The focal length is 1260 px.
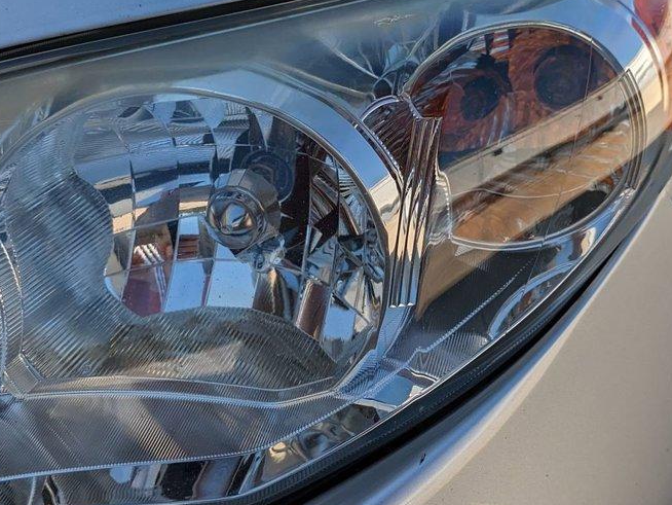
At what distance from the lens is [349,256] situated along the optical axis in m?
0.76

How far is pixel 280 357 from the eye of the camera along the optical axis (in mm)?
766

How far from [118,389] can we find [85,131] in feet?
0.51

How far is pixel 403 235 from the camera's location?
76cm

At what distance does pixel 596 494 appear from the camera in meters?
0.78

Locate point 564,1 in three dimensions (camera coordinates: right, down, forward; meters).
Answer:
(0.14, -0.16, 0.80)

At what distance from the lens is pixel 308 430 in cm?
74

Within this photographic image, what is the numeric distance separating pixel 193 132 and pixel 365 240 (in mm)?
122

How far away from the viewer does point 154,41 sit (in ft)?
2.44

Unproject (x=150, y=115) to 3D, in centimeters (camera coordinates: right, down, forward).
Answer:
(-11, -8, 75)

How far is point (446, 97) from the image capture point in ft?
2.54

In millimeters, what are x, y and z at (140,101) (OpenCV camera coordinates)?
(-118, -91, 750)

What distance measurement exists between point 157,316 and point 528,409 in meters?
0.23

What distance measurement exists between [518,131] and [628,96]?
8 centimetres

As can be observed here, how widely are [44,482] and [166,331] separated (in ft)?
0.38

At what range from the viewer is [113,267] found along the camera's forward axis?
76 centimetres

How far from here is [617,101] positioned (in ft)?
2.67

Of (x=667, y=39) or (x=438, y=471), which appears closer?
(x=438, y=471)

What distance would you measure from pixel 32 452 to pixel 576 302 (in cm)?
34
